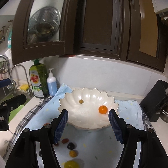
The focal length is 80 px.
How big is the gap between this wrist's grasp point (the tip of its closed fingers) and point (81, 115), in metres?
0.267

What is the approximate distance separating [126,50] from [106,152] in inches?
21.26

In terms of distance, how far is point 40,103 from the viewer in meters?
0.411

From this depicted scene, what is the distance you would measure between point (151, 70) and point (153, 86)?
0.129m

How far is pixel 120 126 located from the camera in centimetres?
6.9

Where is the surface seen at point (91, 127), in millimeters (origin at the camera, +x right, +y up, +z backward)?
(28, -174, -283)

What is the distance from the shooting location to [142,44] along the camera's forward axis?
0.371 metres

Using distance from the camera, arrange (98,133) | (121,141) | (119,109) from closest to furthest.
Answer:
(121,141) < (98,133) < (119,109)

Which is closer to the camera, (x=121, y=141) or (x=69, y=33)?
(x=121, y=141)

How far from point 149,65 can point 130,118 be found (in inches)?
15.48

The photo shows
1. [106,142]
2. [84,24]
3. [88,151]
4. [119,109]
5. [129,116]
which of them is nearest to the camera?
[88,151]

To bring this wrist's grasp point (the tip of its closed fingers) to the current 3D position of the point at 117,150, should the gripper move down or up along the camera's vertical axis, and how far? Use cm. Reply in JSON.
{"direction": "down", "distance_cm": 20.3}

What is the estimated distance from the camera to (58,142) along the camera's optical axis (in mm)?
234

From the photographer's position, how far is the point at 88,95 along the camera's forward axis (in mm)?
478

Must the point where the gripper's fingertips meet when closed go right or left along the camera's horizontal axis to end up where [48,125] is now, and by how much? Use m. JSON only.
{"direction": "left", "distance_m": 0.047}

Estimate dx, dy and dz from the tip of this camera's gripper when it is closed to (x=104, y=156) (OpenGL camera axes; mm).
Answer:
(62, -208, -58)

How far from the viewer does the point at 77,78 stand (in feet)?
1.608

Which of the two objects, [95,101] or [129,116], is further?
[95,101]

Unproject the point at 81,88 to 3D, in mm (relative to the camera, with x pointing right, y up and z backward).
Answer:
(-14, -32, -516)

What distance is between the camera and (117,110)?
39.8cm

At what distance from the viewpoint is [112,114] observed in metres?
0.096

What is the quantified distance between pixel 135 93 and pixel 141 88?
0.181 ft

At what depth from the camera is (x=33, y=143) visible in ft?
0.173

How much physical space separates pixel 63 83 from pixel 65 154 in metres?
0.423

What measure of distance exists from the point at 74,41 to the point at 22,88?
590 mm

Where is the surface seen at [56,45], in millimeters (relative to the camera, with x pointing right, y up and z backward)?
(-140, 193, -355)

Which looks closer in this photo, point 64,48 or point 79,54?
point 64,48
